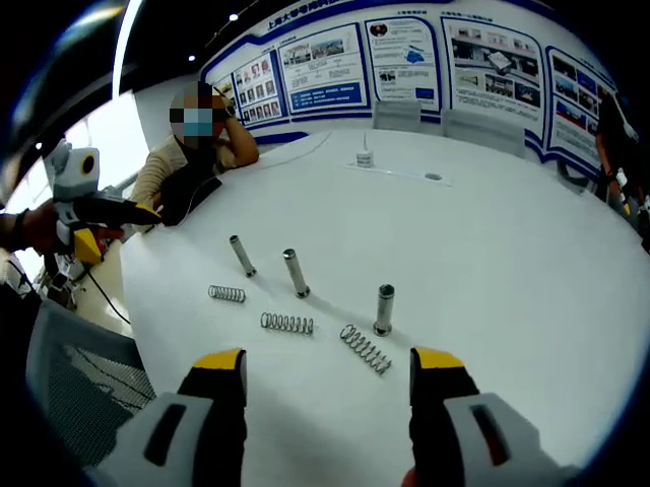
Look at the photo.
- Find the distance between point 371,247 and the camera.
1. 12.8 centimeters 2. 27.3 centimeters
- 2. 27.3 centimeters
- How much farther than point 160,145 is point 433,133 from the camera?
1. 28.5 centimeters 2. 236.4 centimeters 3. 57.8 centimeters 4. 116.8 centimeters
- 4. 116.8 centimeters
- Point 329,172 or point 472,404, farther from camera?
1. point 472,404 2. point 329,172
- 2. point 329,172
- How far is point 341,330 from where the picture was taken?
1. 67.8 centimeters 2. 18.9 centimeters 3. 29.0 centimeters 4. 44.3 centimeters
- 2. 18.9 centimeters
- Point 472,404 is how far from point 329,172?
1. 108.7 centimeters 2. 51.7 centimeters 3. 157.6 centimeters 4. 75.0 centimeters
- 2. 51.7 centimeters
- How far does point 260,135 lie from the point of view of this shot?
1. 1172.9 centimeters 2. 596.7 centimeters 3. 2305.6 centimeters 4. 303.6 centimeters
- 4. 303.6 centimeters
